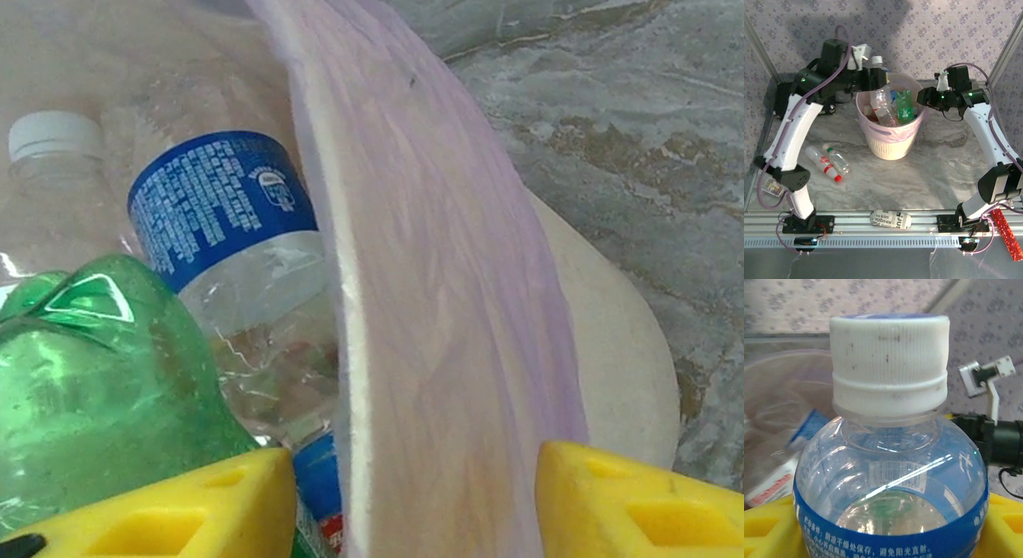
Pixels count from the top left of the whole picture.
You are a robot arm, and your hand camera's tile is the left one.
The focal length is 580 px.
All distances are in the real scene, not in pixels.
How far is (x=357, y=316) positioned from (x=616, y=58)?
1.169 ft

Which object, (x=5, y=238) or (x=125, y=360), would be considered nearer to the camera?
(x=125, y=360)

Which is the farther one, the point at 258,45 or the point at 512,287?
the point at 258,45

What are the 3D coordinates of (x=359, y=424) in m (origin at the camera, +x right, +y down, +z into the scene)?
(-0.001, 0.016, 0.066)

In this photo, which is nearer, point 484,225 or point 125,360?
point 484,225

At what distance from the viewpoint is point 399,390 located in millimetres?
70

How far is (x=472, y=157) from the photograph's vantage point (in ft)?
0.372

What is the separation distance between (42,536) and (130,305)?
2.77 inches

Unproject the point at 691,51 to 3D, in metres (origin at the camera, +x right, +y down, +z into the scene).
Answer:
(0.190, -0.135, 0.326)

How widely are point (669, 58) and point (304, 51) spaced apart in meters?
0.331

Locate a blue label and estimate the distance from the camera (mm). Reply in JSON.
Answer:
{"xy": [230, 248], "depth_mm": 167}

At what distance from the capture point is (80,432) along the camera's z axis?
0.382ft

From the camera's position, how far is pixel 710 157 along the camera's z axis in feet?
1.025

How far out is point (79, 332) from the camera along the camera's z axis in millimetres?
125

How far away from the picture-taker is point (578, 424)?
0.118 metres

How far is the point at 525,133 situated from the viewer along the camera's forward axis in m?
0.386

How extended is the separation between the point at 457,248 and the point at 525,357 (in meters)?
0.026

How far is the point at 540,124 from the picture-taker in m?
0.380
